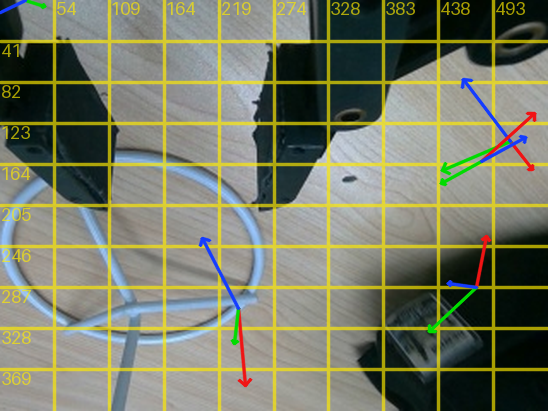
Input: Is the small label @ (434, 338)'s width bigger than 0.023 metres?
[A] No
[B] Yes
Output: [B] Yes
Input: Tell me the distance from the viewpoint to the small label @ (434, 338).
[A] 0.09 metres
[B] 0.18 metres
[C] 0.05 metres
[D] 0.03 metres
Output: [B] 0.18 metres
